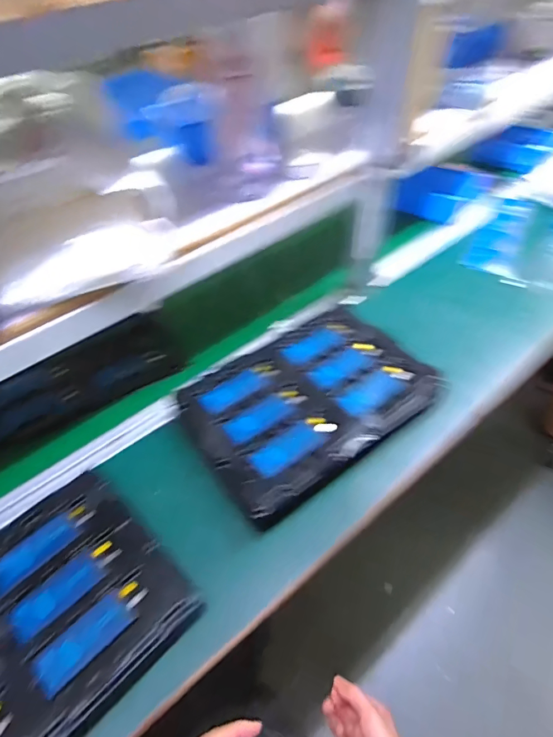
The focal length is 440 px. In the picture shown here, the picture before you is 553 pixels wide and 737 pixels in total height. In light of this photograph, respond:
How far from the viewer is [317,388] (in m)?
0.623

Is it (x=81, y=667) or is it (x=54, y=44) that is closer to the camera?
(x=81, y=667)

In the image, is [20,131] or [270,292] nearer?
[20,131]

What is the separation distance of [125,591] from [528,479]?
4.090 ft

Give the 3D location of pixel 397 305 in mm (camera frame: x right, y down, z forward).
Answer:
(225, -117, 815)

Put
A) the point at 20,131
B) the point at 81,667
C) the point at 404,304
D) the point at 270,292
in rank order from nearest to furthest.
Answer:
1. the point at 81,667
2. the point at 20,131
3. the point at 404,304
4. the point at 270,292

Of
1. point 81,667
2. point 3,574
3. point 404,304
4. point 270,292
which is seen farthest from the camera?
point 270,292

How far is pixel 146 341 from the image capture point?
2.787ft

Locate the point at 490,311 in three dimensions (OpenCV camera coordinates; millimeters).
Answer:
(387, -103, 791)

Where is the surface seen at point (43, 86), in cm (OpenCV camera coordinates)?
(-30.3, -36.6, 56.9)

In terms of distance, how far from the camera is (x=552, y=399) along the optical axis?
43.97 inches

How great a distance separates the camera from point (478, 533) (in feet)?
3.930

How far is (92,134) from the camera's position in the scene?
63.1 cm

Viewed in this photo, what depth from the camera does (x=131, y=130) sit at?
0.657 meters

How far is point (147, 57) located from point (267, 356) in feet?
1.502

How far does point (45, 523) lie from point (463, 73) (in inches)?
37.25

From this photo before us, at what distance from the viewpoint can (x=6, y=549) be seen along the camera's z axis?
50.4 centimetres

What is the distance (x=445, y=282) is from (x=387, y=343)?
24.8 cm

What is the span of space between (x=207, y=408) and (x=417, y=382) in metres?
0.298

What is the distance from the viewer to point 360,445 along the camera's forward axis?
566mm

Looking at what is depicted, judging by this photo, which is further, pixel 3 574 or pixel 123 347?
pixel 123 347

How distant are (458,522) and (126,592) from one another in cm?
97.9

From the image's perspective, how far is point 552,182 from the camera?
1.027 m
